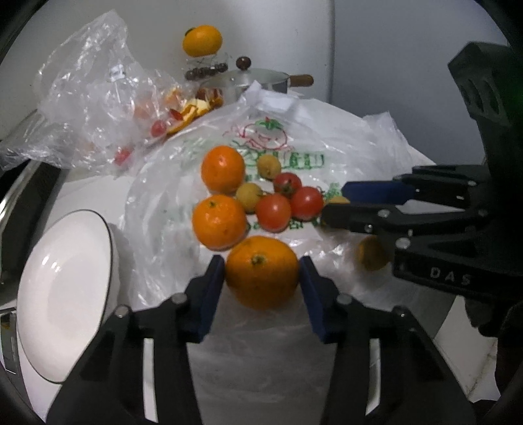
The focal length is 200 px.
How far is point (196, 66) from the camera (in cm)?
38.3
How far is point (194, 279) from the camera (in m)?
0.09
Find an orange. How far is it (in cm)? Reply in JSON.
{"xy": [262, 264], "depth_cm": 10.1}
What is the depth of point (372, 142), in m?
0.21
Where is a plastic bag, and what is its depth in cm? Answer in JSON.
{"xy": [104, 110], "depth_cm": 19.9}
